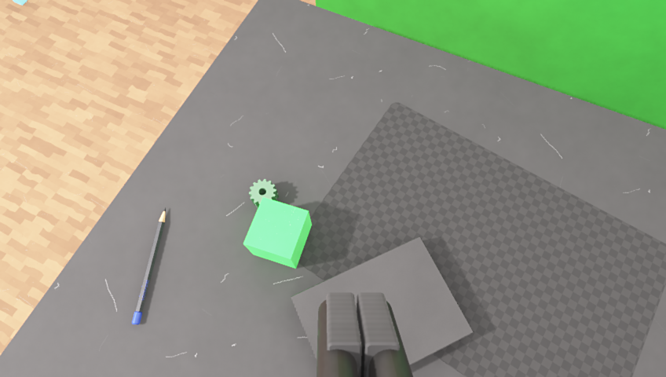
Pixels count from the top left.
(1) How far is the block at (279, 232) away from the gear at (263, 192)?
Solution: 7.6 cm
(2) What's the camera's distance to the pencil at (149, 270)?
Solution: 42.8 cm
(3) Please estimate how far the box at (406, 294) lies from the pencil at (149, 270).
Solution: 27.2 cm
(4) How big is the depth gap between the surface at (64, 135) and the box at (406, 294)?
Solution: 114.3 cm
